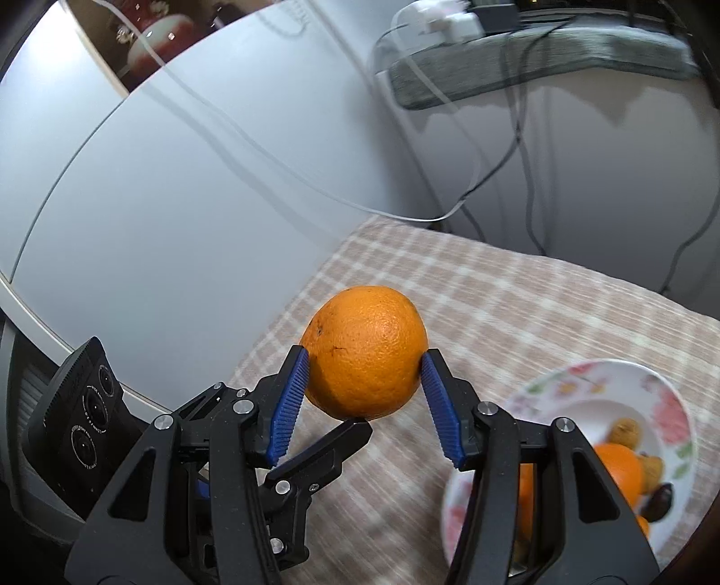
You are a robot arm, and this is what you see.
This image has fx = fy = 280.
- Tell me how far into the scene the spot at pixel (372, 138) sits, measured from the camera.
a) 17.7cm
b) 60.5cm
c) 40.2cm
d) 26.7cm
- c
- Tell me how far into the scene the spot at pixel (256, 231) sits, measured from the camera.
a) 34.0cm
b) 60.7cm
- a
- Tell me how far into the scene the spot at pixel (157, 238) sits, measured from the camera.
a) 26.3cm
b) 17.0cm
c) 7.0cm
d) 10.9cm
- a
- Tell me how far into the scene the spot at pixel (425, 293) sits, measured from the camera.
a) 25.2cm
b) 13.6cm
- a
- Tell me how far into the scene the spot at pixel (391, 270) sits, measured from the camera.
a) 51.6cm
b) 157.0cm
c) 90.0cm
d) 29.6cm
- d
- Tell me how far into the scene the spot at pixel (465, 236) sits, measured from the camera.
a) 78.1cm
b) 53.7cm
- b
